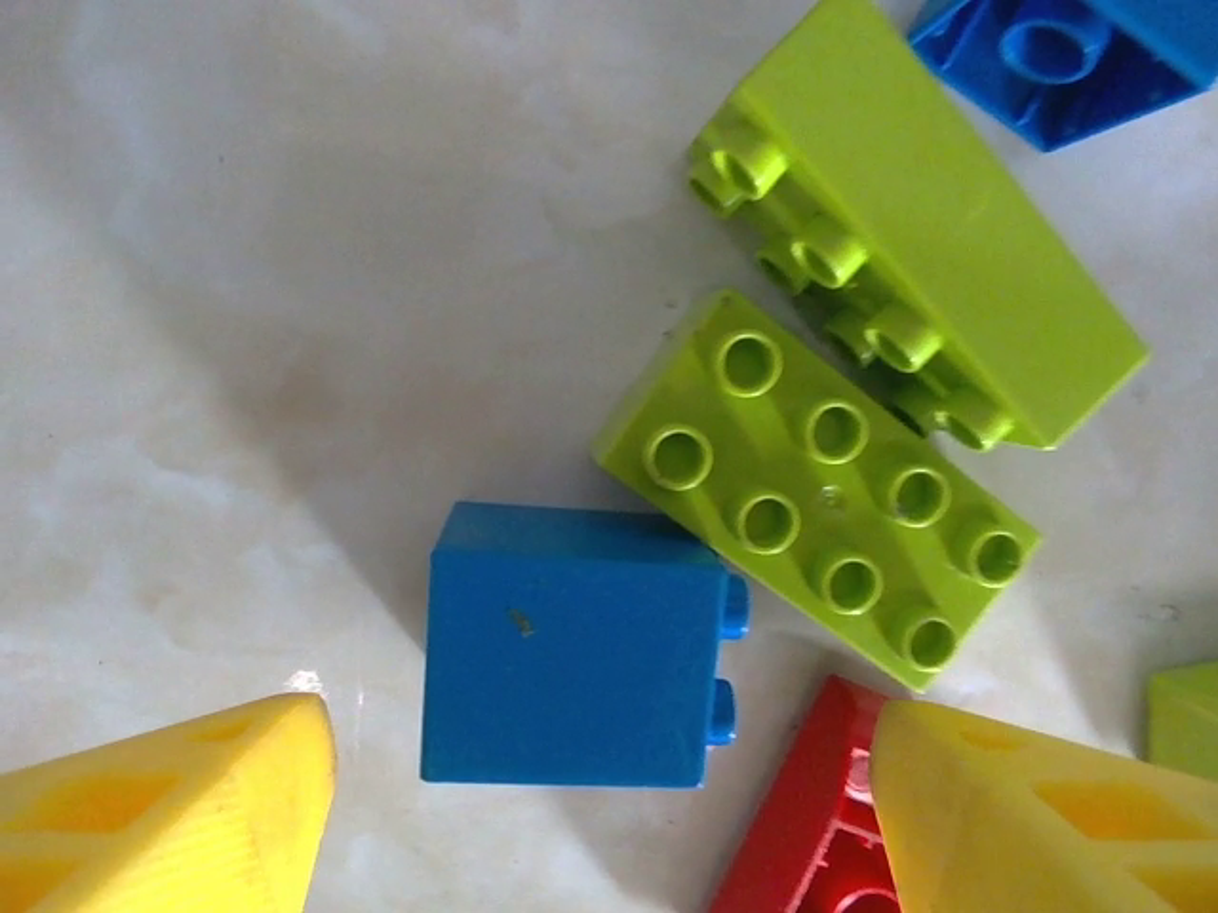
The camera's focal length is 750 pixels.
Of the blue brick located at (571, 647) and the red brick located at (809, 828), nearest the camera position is the blue brick.
